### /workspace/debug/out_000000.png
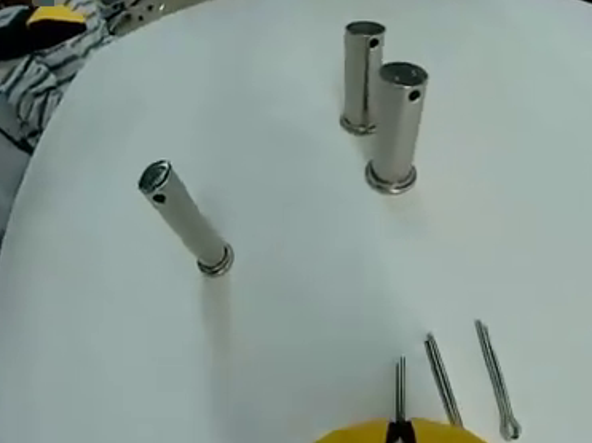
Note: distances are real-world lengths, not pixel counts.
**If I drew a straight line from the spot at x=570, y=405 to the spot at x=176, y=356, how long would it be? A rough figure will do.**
18 cm.

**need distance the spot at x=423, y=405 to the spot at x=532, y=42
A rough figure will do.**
36 cm.

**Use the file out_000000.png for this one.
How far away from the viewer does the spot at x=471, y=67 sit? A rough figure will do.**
23 cm.

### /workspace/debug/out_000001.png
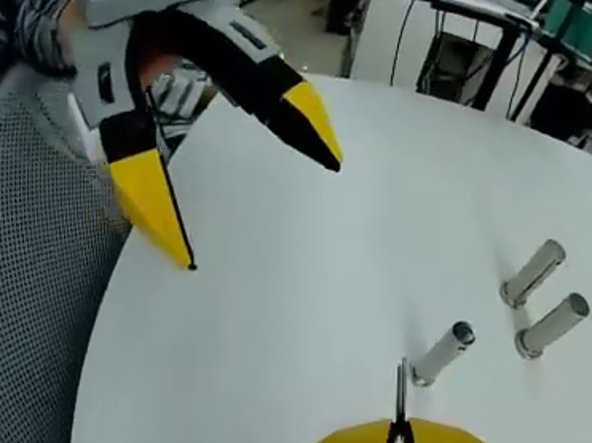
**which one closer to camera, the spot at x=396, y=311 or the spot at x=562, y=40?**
The spot at x=396, y=311.

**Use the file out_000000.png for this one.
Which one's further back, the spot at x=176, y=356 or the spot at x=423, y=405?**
The spot at x=176, y=356.

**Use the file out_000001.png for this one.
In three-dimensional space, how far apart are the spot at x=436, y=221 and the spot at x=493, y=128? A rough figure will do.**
27 cm.

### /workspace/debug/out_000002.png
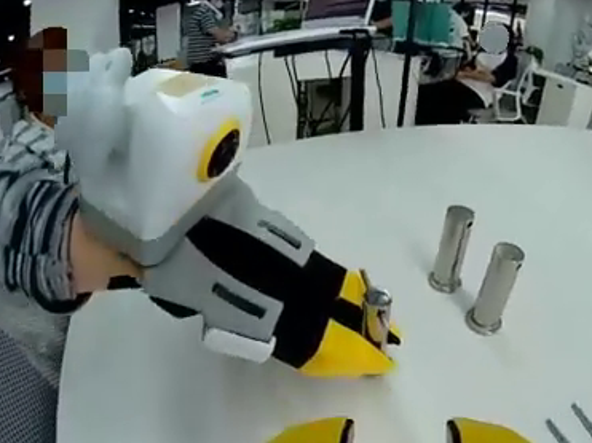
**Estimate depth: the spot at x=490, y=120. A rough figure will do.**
203 cm.

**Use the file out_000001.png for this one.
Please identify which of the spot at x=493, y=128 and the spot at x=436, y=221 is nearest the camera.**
The spot at x=436, y=221.

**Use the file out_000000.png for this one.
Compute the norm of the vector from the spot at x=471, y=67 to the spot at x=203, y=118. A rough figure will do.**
21 cm.

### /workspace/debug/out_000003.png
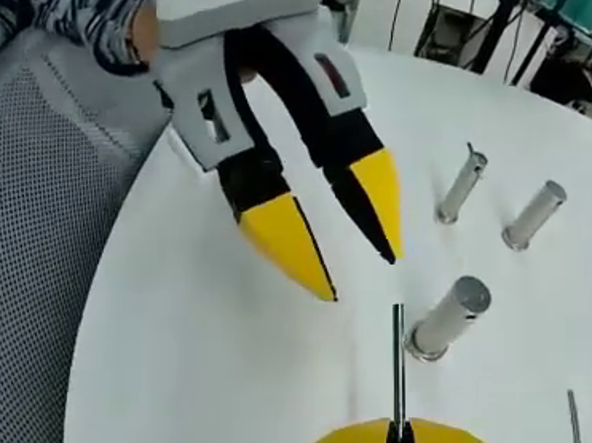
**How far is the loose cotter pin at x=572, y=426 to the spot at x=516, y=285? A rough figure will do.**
11 cm.

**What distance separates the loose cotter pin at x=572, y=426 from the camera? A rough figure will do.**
13 cm.

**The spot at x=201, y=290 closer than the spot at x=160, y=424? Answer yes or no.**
No.

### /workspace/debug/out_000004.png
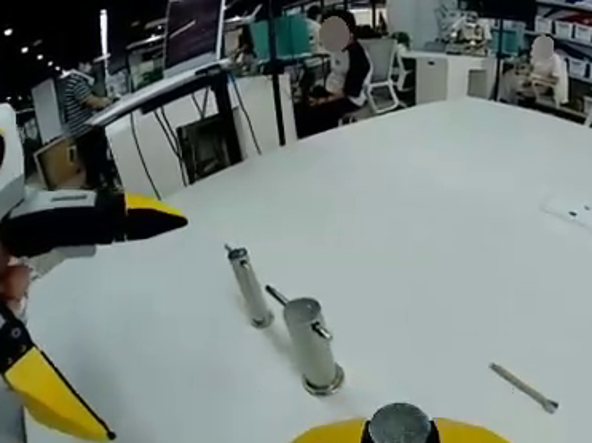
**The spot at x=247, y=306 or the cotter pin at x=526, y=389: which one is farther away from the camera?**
The spot at x=247, y=306.

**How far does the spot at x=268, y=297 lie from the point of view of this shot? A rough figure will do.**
27 cm.

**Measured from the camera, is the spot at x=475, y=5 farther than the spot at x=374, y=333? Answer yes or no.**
Yes.

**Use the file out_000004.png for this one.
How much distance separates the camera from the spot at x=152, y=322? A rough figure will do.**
27 cm.

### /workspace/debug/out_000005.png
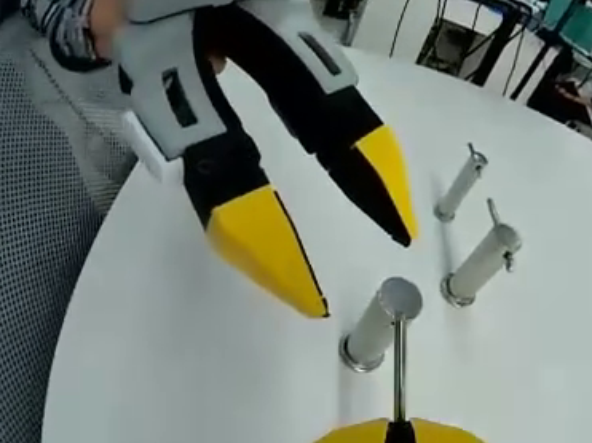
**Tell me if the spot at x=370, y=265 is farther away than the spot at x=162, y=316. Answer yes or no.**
Yes.

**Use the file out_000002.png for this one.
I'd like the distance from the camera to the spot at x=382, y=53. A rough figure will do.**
187 cm.

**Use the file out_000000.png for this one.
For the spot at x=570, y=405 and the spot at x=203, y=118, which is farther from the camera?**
The spot at x=203, y=118.

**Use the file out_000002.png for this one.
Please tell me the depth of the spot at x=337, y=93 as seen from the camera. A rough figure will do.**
247 cm.

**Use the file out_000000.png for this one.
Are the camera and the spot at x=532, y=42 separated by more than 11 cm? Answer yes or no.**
Yes.

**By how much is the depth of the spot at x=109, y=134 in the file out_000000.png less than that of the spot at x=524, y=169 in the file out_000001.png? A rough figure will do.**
12 cm.

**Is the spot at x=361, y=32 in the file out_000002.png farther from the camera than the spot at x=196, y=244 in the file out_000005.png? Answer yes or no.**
Yes.

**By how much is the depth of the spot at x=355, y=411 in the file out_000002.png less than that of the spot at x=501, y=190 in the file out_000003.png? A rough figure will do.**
12 cm.

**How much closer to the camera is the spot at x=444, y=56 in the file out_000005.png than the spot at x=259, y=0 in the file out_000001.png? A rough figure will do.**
195 cm.

